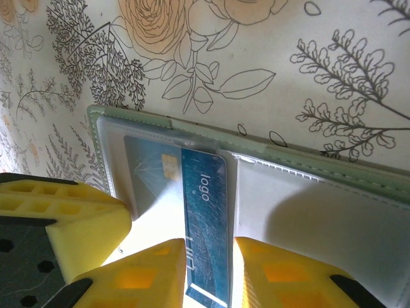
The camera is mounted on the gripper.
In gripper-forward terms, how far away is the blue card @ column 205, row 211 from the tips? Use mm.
14 mm

